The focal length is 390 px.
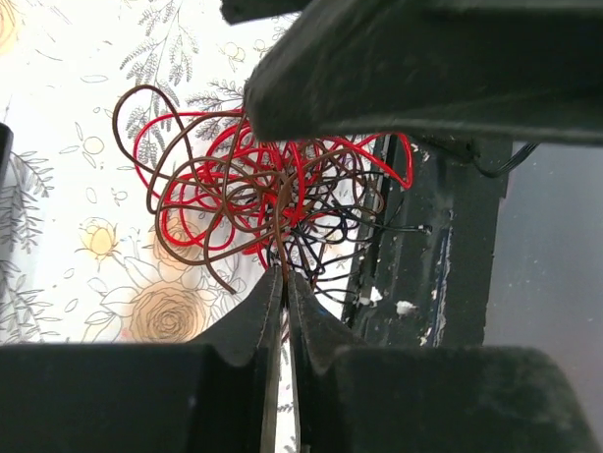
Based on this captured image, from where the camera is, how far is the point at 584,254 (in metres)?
0.400

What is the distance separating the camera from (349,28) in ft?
0.202

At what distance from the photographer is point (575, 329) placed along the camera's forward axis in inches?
15.07

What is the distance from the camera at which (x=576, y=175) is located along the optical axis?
0.404 m

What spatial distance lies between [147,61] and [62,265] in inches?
4.59

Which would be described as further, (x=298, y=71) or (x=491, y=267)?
(x=491, y=267)

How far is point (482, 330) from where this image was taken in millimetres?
317

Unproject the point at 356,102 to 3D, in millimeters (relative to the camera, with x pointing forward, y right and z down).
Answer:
(72, 10, -23)

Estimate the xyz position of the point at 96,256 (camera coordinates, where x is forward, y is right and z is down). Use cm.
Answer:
(18.8, -10.2, 1.5)

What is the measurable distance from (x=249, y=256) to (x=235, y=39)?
0.432 feet

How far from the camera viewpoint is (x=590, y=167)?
1.370 ft

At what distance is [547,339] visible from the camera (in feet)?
1.182

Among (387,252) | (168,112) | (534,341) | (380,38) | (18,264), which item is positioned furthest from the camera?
(534,341)

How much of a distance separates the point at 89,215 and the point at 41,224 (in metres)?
0.021

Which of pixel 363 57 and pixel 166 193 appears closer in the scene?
pixel 363 57

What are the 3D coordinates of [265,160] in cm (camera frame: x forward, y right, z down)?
(22.0, -2.1, -3.7)

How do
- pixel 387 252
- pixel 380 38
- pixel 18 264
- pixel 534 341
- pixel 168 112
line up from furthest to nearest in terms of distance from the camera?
1. pixel 534 341
2. pixel 387 252
3. pixel 168 112
4. pixel 18 264
5. pixel 380 38

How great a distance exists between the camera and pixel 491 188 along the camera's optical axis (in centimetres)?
33.6

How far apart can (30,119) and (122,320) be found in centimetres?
10.7

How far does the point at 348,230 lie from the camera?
0.852 feet

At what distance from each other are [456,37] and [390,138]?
9.18 inches

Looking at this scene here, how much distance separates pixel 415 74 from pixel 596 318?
45.5 centimetres
